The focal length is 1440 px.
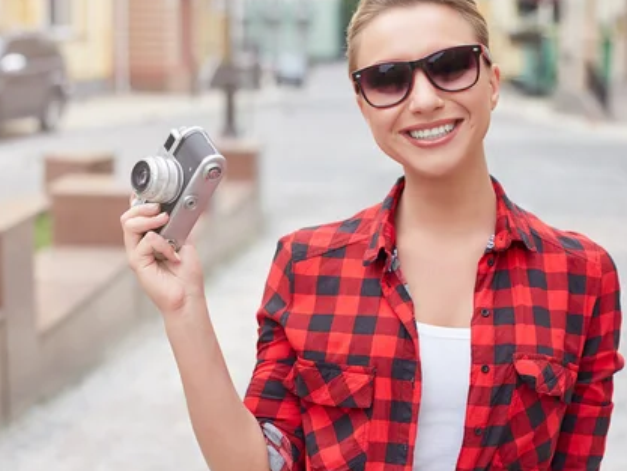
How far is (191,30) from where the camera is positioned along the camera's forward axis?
43.9 metres

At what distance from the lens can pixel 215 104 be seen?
3798cm

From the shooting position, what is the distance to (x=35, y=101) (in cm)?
2347

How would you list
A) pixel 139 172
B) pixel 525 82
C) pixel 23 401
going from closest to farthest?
pixel 139 172 → pixel 23 401 → pixel 525 82

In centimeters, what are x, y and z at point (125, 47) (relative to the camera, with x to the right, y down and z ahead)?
(-500, -500, 3838)

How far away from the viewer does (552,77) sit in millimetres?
48492

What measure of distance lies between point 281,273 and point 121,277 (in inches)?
253

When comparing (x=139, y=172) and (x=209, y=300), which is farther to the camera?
(x=209, y=300)

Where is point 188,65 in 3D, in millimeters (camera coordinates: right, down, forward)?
(-3689, -5022, 42609)

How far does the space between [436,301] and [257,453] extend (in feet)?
1.17

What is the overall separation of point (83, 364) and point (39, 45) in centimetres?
1721

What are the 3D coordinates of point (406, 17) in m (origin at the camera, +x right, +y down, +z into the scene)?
(0.14, -0.33, 2.19)

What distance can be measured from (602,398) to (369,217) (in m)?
0.47

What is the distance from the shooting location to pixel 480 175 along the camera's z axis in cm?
228

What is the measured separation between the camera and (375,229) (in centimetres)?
225

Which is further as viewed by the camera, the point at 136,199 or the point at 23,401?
the point at 23,401

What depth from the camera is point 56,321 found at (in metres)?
7.17

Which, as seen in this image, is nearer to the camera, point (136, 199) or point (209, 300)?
point (136, 199)

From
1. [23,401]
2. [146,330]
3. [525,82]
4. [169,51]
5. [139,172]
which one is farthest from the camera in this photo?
[525,82]

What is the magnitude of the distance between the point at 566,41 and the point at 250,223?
31047 mm

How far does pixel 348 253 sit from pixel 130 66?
37.4 meters

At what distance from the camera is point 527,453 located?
2212 mm

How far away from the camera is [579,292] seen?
2261 millimetres
